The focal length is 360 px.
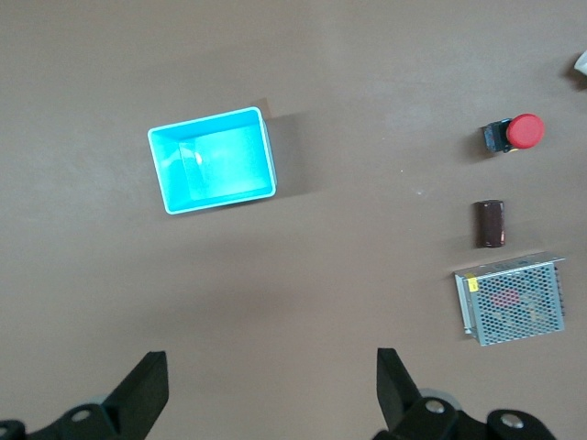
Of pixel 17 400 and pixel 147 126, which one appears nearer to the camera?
pixel 147 126

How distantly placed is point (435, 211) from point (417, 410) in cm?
42.7

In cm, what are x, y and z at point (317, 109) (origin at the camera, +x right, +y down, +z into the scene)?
(2.9, -15.6, 48.5)

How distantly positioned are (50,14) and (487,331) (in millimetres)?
743

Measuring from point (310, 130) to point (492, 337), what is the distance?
37.6cm

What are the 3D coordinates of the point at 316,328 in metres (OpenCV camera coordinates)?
(0.031, 0.158, 0.535)

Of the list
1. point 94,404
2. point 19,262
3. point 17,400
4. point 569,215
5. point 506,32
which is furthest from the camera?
point 17,400

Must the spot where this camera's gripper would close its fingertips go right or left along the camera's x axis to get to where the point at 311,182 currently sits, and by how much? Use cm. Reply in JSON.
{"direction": "right", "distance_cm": 3.1}

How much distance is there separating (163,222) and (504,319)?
19.59 inches

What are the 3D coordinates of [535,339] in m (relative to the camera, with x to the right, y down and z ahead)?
(0.347, 0.168, 0.512)

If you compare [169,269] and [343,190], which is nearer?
[343,190]

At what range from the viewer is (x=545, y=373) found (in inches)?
20.41

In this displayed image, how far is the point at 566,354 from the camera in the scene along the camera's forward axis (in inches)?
20.14

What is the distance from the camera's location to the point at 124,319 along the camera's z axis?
55.8 centimetres

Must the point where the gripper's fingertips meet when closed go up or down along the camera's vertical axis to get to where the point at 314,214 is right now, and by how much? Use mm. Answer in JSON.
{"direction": "up", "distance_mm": 75}

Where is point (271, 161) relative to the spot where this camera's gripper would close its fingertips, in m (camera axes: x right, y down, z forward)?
(-0.022, -0.144, 0.306)

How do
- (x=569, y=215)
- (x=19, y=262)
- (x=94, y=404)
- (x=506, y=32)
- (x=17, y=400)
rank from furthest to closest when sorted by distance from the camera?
1. (x=17, y=400)
2. (x=19, y=262)
3. (x=569, y=215)
4. (x=506, y=32)
5. (x=94, y=404)

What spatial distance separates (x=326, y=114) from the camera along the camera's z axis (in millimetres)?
485

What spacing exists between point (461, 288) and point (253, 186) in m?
0.325

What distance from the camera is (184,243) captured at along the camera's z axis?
53.0cm

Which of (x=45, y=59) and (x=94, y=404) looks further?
(x=45, y=59)

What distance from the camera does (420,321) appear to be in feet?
1.707

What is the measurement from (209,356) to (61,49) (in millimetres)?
499

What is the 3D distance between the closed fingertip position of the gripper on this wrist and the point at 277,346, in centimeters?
40.1

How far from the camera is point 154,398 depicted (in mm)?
136

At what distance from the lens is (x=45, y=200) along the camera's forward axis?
0.537 m

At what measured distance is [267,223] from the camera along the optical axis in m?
0.515
